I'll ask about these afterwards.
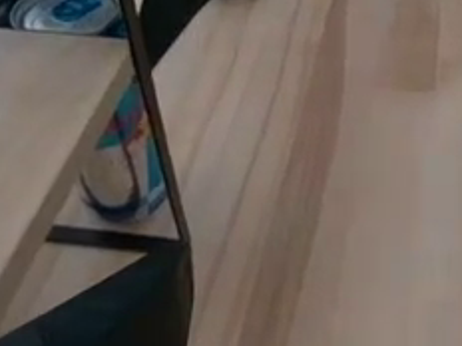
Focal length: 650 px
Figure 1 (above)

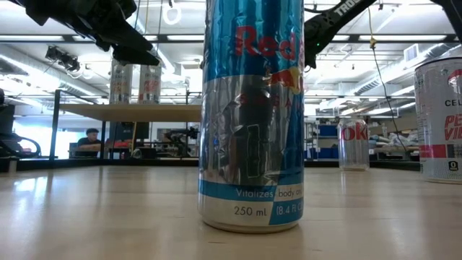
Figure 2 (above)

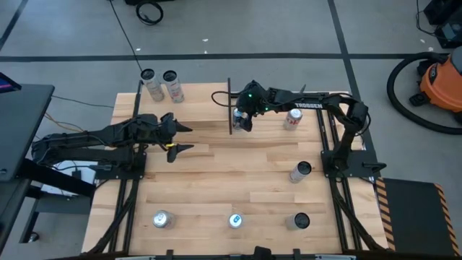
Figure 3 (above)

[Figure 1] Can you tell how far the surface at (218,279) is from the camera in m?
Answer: 0.366
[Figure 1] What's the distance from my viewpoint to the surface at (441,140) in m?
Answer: 0.422
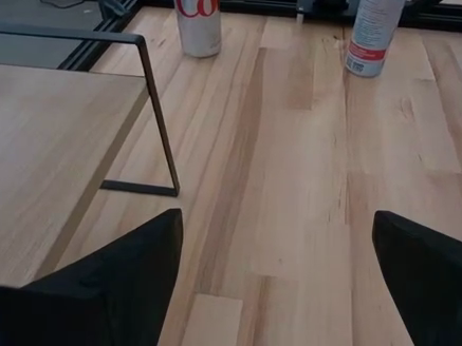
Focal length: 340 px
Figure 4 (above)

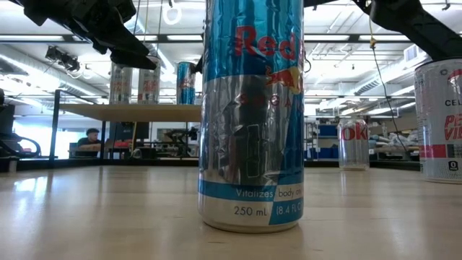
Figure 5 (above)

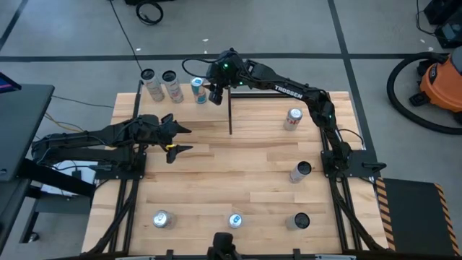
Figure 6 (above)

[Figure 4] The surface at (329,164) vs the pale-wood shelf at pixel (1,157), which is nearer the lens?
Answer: pale-wood shelf at pixel (1,157)
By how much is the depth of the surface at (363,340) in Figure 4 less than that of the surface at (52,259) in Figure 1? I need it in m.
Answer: 0.118
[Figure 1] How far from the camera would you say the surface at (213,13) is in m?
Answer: 0.548
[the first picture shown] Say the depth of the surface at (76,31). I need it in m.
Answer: 0.284
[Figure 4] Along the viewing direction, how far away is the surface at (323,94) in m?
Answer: 0.480
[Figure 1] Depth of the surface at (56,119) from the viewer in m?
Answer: 0.244
